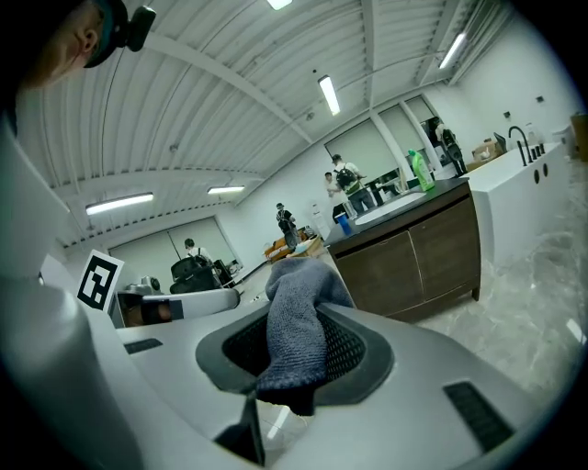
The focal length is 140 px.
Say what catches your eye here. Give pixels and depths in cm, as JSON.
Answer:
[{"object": "dark blue-grey cloth", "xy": [291, 317], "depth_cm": 7.4}]

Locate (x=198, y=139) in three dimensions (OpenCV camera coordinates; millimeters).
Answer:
(-1557, -1553, 1721)

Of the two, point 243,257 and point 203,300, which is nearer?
point 203,300

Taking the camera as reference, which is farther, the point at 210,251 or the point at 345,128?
the point at 210,251

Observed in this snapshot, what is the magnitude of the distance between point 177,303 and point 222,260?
16.135 feet

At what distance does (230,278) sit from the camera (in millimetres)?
3591

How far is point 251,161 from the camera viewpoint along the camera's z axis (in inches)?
129.49

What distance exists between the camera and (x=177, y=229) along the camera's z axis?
3.41 meters

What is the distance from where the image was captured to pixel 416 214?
491 millimetres

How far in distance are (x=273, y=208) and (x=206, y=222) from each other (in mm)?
2368

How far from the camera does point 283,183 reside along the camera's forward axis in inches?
171.28

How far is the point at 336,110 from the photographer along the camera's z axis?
2196 millimetres

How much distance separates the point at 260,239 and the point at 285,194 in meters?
1.98

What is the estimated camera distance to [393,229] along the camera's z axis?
0.55 metres

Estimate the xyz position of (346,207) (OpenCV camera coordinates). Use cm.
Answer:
(36.6, -19.6, 93.8)

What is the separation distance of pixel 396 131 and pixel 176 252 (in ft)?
22.69

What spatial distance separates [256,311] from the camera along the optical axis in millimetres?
75
